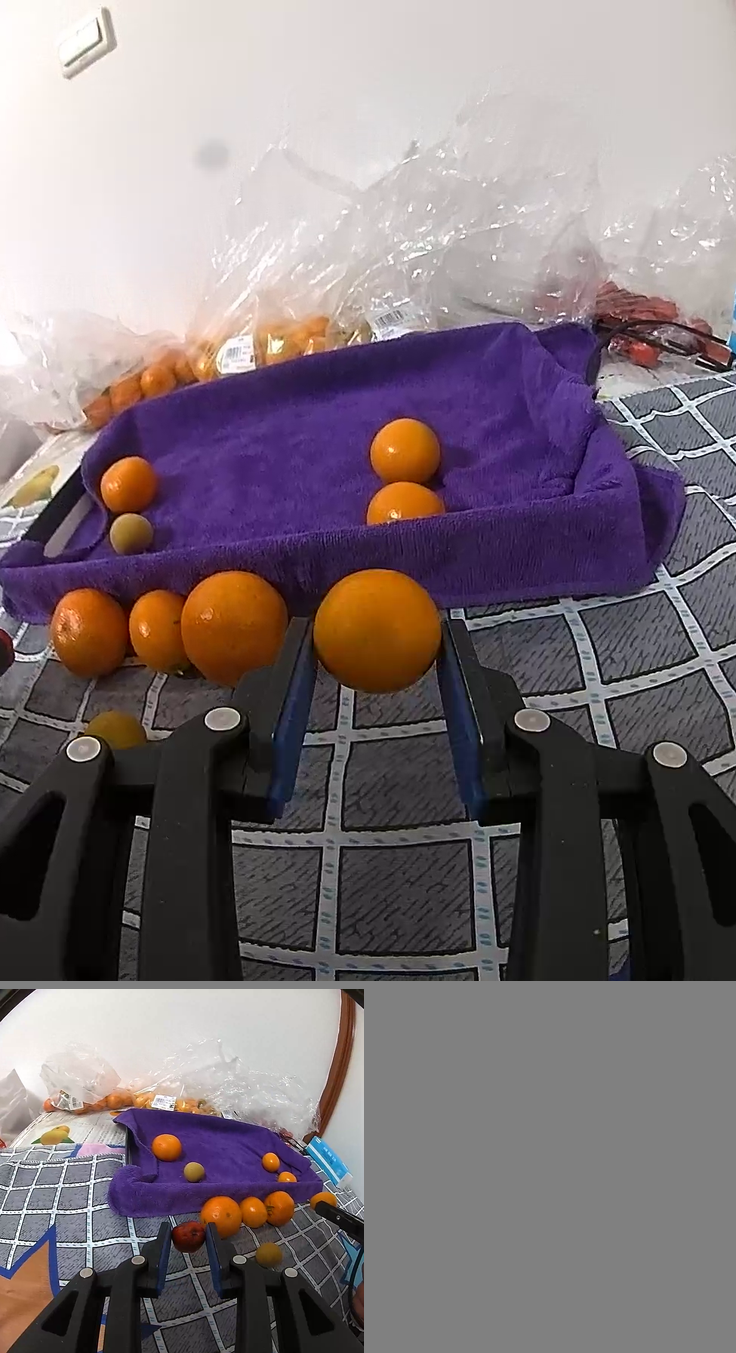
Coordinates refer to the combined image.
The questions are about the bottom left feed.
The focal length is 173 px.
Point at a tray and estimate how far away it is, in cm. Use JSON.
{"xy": [219, 1140], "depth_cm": 33.0}
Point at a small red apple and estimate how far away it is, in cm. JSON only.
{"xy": [187, 1237], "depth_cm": 10.9}
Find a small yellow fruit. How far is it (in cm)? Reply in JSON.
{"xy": [269, 1254], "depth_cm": 14.2}
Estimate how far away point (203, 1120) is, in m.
0.333
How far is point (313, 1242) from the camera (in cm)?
18.1
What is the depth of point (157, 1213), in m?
0.163
